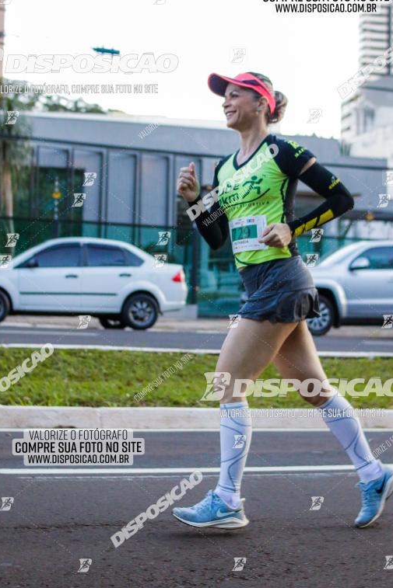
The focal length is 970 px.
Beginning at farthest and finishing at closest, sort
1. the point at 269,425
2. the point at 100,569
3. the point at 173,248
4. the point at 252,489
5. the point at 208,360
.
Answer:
the point at 173,248
the point at 208,360
the point at 269,425
the point at 252,489
the point at 100,569

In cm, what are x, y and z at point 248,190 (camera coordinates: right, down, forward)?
(23, -45, 424)

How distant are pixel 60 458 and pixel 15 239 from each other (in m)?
12.6

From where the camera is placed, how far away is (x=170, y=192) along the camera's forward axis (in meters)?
28.0

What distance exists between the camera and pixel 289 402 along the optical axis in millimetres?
9093

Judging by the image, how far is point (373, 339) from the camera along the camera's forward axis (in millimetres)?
17467

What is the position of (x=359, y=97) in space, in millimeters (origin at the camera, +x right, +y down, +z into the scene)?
(10271, -12374, 60981)

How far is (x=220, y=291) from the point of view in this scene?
2320cm

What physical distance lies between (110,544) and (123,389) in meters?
4.93

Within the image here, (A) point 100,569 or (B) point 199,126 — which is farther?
(B) point 199,126

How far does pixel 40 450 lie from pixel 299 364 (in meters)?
2.46

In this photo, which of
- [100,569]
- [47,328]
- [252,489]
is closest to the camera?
[100,569]

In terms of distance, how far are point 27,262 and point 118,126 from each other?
494 inches

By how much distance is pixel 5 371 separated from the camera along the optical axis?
371 inches

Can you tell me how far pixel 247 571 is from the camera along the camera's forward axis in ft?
11.9

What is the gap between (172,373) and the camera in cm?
989

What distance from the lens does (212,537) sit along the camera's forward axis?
4.18 m

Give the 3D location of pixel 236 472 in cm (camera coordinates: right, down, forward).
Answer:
(18, 78, 425)

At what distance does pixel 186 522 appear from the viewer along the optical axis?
13.9 feet

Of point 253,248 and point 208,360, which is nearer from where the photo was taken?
point 253,248

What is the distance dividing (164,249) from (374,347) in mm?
9073

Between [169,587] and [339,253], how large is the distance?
1427 cm
